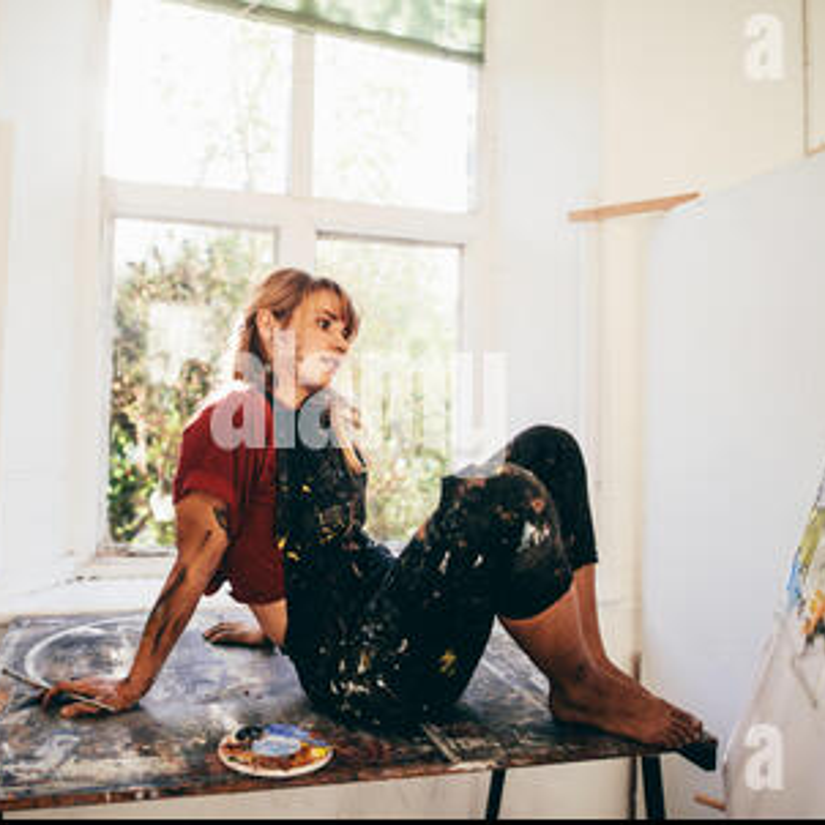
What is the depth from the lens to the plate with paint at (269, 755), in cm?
102.1
